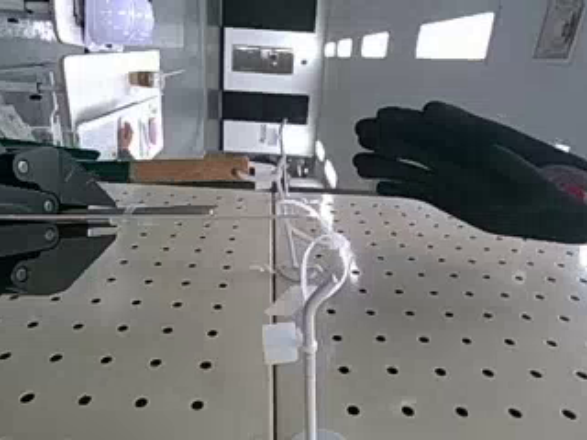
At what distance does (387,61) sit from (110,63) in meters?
2.310

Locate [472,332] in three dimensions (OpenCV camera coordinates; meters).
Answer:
(0.122, 0.077, 0.277)

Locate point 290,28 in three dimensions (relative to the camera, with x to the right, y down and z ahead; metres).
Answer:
(-0.033, -1.864, 3.849)

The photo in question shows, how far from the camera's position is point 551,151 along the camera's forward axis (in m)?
0.272

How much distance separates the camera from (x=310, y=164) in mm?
4529

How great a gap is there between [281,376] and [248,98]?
436.4cm

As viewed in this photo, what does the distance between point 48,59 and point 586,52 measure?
9.325 feet

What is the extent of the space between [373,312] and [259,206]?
0.223m

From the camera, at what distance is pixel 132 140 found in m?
1.949

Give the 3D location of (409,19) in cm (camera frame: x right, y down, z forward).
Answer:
(84.3, -146.4, 291.6)

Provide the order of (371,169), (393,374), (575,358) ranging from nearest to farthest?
(393,374) < (575,358) < (371,169)

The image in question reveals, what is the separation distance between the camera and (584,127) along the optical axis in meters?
1.769

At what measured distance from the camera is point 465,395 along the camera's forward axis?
22.4cm

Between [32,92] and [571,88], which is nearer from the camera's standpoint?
[32,92]

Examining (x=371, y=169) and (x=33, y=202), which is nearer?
(x=33, y=202)

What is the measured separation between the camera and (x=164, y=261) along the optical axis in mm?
337

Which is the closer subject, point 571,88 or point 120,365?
point 120,365

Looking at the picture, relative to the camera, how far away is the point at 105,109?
5.252 feet

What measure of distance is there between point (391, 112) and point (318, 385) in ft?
0.602

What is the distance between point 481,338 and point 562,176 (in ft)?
0.401

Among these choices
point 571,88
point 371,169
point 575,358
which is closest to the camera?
point 575,358

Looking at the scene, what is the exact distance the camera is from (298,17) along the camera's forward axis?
3.771 metres

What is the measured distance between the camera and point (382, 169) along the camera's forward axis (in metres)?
0.324
